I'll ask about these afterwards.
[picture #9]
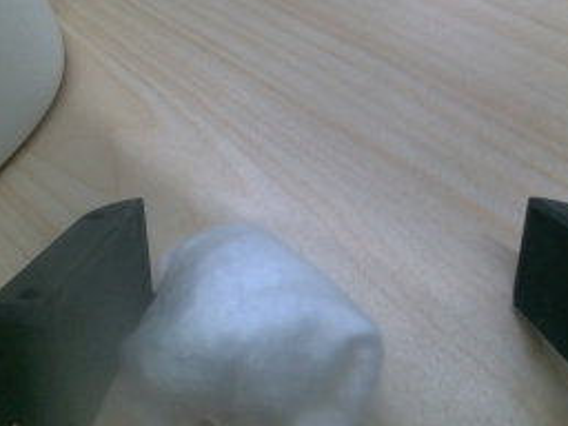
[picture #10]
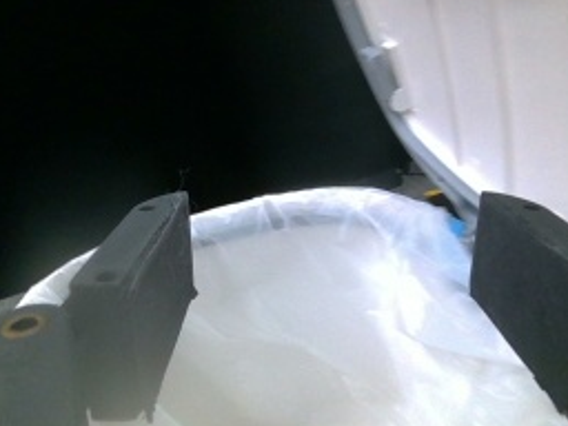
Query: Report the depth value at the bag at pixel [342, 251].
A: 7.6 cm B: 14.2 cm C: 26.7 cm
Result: C
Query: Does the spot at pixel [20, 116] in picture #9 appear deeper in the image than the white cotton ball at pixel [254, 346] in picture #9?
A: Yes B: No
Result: A
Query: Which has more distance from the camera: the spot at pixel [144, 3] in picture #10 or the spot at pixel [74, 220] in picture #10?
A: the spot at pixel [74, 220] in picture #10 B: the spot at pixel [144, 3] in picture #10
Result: A
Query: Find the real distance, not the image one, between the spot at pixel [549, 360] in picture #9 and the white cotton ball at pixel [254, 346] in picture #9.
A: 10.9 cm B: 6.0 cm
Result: B
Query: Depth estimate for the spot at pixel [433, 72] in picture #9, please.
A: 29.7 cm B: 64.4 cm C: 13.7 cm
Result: C
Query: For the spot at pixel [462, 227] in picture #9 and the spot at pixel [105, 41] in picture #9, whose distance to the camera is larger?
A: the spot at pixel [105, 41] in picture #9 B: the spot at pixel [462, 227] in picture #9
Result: A
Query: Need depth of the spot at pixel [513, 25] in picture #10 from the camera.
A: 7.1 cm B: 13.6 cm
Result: B
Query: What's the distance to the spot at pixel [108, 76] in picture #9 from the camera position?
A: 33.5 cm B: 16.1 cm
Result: B
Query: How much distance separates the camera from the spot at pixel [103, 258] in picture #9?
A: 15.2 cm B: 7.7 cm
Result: B
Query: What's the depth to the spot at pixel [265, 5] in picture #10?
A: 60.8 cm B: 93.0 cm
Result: B
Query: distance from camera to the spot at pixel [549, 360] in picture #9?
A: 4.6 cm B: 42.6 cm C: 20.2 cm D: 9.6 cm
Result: D
